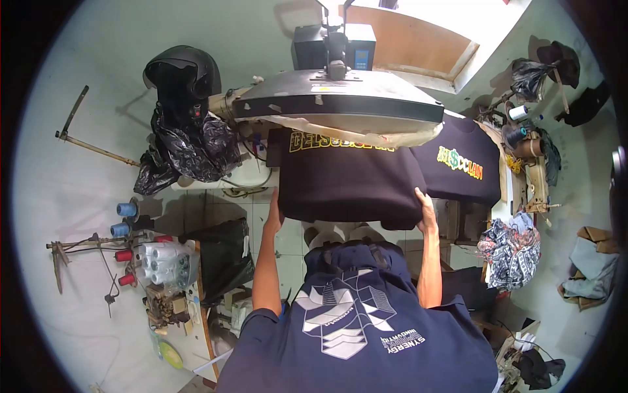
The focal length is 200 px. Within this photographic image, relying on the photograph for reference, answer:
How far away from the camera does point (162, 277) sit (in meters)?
0.58

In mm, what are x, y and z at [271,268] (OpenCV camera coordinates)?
(-130, 190, 496)

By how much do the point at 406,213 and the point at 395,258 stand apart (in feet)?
0.45

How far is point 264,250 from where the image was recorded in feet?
1.75

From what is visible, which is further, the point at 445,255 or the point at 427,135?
the point at 445,255

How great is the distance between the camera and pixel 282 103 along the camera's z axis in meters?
0.30

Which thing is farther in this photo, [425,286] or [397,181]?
[397,181]

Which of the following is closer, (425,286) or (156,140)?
(425,286)

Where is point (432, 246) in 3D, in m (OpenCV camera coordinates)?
(0.317, 0.140, 0.493)

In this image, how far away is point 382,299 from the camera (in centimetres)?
35.2

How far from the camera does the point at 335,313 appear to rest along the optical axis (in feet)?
1.01

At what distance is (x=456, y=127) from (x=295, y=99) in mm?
805

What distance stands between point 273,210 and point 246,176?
283 mm

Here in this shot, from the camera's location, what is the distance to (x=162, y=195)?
1062 mm

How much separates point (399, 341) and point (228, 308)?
1.74 meters

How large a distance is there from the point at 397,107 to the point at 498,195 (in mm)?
875

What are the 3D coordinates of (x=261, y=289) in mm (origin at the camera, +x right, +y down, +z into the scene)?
(-142, 224, 435)

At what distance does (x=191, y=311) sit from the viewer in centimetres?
77.2

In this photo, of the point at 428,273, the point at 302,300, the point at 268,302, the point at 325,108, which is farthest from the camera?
the point at 428,273

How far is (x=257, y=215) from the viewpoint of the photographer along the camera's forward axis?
156.2cm

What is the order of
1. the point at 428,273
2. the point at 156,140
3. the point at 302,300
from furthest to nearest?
the point at 156,140 > the point at 428,273 > the point at 302,300

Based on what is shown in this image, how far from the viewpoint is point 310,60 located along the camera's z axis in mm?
591

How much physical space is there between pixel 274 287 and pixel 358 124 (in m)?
0.42
